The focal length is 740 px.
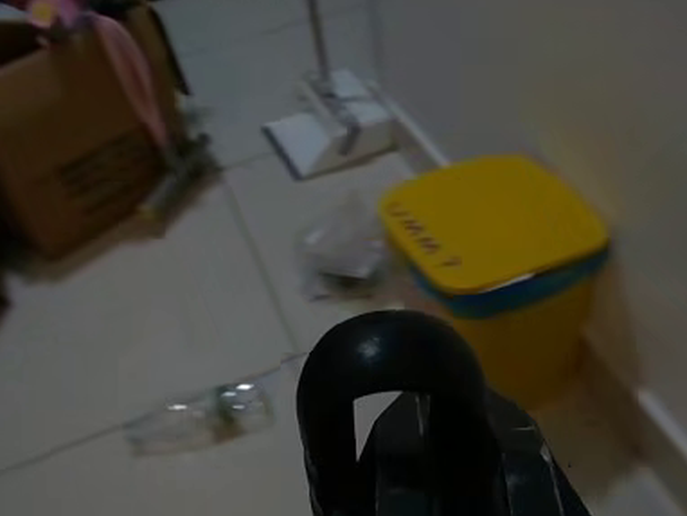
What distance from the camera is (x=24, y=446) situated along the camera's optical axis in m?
0.973

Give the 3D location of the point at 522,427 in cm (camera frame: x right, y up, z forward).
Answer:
(2.1, -2.0, 8.4)

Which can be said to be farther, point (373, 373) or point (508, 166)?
point (508, 166)

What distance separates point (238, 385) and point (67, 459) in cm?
23.5

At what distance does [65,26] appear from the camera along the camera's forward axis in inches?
43.68

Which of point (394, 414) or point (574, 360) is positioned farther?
point (574, 360)

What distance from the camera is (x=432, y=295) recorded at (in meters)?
0.791

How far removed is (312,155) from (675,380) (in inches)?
29.87

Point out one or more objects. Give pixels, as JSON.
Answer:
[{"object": "clear bottle", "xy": [196, 419]}]

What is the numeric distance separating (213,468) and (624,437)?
1.689 ft

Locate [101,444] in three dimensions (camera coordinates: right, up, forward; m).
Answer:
(-0.315, -0.244, 0.958)

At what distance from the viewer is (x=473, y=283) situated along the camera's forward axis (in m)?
0.743

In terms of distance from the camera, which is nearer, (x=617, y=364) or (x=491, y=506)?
(x=491, y=506)

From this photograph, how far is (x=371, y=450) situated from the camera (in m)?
0.083

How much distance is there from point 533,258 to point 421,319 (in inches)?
27.55

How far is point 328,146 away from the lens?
51.06 inches

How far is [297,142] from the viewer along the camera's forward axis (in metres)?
1.346

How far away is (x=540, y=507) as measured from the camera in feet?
0.236
